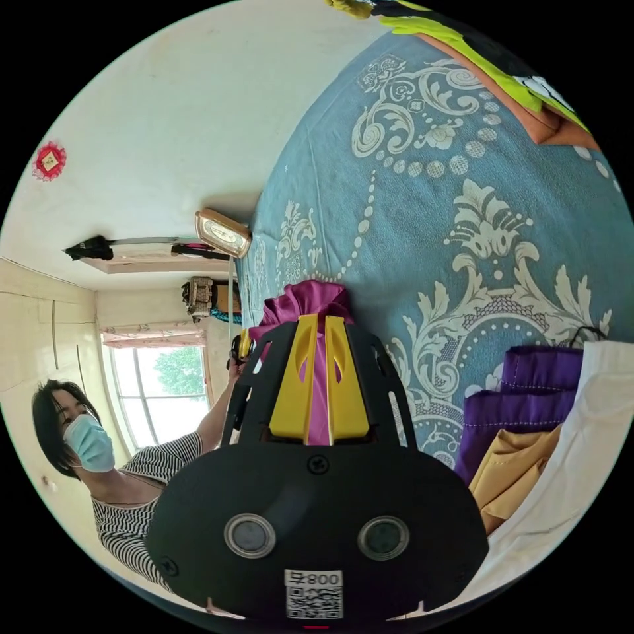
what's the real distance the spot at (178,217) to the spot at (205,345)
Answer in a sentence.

The distance is about 330 cm.

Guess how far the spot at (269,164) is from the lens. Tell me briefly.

Roughly 71 cm.

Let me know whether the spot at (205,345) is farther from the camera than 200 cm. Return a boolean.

True

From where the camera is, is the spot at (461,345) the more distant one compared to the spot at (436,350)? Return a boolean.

False

